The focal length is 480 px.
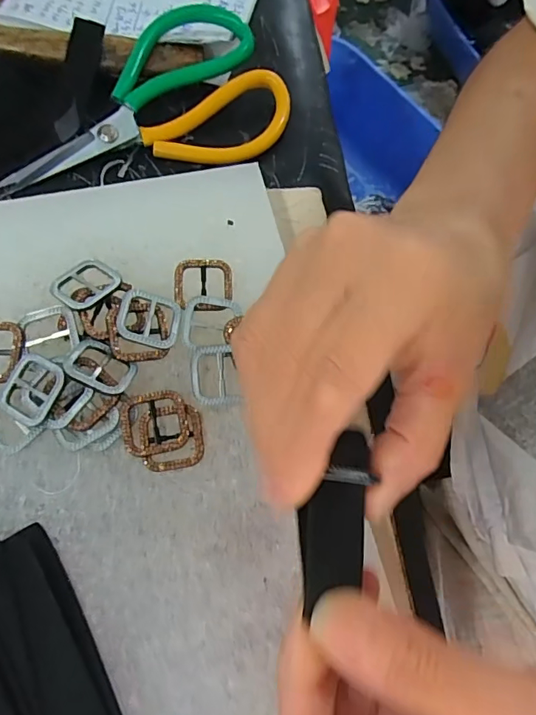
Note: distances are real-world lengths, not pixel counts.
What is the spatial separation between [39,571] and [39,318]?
11.0 cm

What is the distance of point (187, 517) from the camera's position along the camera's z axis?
0.676 ft

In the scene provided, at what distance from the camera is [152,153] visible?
0.313 meters

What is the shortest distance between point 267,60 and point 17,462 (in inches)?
12.38

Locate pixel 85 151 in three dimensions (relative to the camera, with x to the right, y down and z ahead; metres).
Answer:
(-0.115, -0.130, 0.299)

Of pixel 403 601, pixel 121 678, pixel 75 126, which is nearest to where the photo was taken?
pixel 121 678

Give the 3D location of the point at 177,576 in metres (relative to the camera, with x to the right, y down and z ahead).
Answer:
(-0.038, 0.091, 0.198)

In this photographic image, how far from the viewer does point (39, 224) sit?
0.241m

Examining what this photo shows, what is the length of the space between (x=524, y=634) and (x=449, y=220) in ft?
0.953

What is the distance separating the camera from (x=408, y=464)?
0.487 feet

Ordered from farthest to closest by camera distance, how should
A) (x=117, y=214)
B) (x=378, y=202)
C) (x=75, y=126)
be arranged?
(x=378, y=202) → (x=75, y=126) → (x=117, y=214)

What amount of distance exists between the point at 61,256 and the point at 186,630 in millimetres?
180

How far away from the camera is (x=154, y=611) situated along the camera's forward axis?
0.194m

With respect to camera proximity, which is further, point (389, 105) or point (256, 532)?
point (389, 105)

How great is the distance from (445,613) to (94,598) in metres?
0.245

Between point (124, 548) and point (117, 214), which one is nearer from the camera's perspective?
point (124, 548)

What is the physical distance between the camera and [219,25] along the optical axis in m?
0.328

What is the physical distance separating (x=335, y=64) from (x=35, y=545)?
1.246 meters

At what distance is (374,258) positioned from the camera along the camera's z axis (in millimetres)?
134

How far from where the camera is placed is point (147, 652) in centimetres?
18.9

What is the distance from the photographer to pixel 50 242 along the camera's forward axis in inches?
9.37

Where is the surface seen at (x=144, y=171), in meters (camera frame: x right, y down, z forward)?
(-0.081, -0.121, 0.311)

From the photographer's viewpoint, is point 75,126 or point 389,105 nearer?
point 75,126
